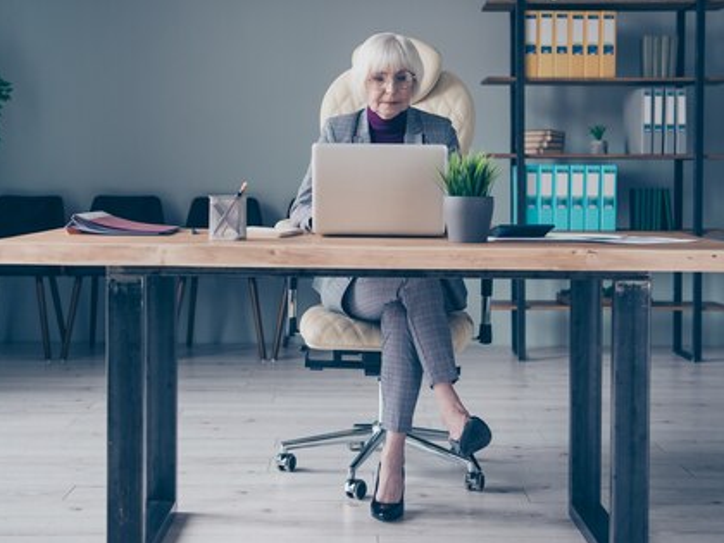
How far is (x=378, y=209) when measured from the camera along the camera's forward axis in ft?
6.83

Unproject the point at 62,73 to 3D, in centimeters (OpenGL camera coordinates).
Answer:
(-155, 103, -523)

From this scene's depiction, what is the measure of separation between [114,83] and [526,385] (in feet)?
8.70

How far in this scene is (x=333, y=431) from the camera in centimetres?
318

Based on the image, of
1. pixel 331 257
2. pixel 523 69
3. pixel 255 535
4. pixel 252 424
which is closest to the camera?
pixel 331 257

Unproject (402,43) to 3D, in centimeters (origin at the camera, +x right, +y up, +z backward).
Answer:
(11, 63, -278)

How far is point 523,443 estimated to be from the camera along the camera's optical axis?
323cm

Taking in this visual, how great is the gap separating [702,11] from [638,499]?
3.35 metres

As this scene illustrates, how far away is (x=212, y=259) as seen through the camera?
6.07 ft

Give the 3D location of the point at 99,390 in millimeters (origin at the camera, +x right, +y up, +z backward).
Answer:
(-1043, -471, -4033)

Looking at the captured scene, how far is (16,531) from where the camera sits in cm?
234

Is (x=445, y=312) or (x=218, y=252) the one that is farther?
(x=445, y=312)

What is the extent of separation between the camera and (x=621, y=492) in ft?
6.65

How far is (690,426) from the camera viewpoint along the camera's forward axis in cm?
347

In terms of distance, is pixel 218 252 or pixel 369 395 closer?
pixel 218 252

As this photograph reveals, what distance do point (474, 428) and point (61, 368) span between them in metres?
2.70

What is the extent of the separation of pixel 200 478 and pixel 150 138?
2.85 m

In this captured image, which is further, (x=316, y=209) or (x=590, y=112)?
(x=590, y=112)

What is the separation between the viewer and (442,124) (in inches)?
120

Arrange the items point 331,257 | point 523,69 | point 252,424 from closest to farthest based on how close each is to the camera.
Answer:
point 331,257, point 252,424, point 523,69

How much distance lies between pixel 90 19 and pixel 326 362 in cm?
322

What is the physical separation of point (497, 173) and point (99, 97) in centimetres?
363

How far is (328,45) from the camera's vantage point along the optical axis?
527cm
